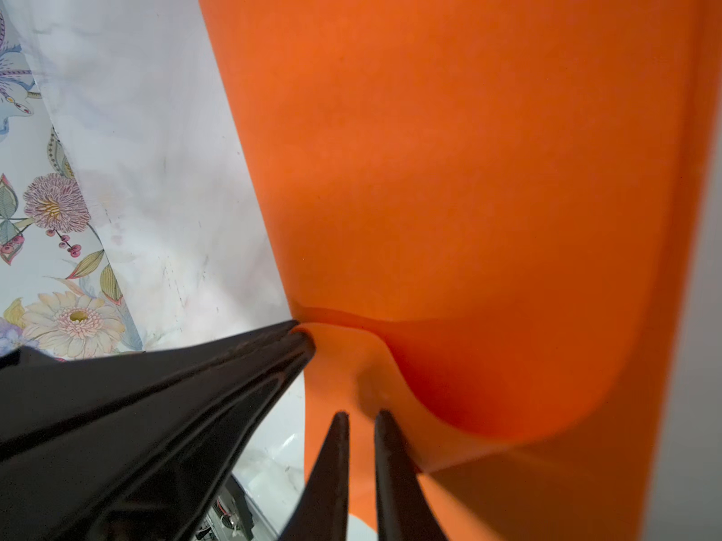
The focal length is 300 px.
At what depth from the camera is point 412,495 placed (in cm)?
6.5

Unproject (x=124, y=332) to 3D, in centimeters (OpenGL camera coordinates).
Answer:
(-44.9, -11.0, -57.6)

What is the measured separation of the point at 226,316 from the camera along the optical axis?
0.170 metres

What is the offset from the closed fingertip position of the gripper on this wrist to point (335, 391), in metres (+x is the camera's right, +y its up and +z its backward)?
(-0.007, 0.007, -0.012)

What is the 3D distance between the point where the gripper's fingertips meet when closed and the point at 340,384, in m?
0.014

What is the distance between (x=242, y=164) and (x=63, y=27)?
24.1 centimetres

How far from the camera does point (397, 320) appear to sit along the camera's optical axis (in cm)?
7.7

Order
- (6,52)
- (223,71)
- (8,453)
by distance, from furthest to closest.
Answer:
1. (6,52)
2. (223,71)
3. (8,453)

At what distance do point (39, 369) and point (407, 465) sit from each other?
0.097m

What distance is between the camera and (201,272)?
175 mm

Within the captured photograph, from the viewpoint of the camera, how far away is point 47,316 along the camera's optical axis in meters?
0.499

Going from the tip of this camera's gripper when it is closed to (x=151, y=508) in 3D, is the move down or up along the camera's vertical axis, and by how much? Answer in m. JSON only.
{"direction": "down", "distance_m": 0.020}

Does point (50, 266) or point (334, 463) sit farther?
point (50, 266)

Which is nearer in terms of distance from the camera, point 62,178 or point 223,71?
point 223,71

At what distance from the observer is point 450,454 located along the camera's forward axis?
0.259ft

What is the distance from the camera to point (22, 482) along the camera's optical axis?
65 mm

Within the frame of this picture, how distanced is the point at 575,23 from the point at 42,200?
69.6 centimetres

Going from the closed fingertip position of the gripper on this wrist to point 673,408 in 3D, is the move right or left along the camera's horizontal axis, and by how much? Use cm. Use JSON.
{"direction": "right", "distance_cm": 4.7}

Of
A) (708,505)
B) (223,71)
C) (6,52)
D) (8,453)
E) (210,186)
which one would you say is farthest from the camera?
(6,52)

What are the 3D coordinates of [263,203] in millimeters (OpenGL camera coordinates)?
(-33, 22, -102)

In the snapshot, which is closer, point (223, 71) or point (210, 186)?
point (223, 71)

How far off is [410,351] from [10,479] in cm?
9.0

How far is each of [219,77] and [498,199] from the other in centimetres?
9.5

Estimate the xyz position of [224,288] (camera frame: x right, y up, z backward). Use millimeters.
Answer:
(-72, -9, -159)

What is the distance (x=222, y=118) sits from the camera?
10.3cm

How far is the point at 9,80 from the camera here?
431mm

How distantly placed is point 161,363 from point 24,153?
2.036ft
